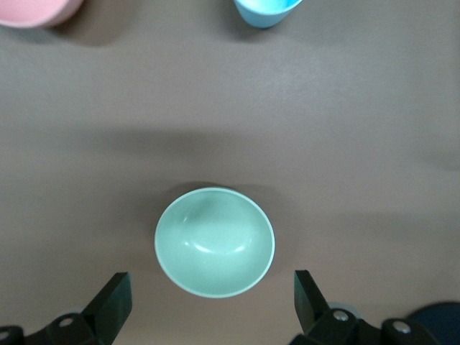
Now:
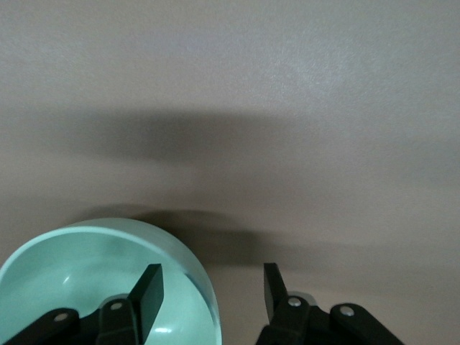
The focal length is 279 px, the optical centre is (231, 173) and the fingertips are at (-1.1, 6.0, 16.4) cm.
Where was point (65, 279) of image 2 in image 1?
[185, 218]
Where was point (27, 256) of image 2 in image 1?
[170, 210]
